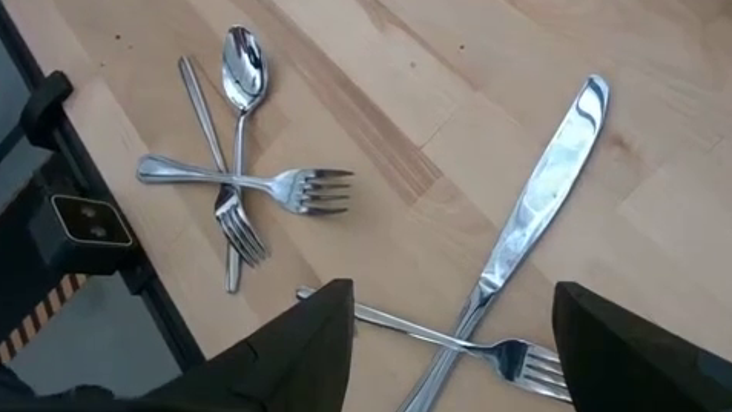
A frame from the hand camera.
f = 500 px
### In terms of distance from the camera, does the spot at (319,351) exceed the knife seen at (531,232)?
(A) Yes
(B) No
(B) No

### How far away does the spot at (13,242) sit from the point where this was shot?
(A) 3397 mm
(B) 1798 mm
(B) 1798 mm

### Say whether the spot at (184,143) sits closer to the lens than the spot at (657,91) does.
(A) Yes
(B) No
(B) No

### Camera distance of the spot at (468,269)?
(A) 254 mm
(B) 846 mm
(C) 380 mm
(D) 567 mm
(A) 254 mm

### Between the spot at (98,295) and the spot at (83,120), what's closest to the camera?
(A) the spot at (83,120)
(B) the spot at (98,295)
(A) the spot at (83,120)

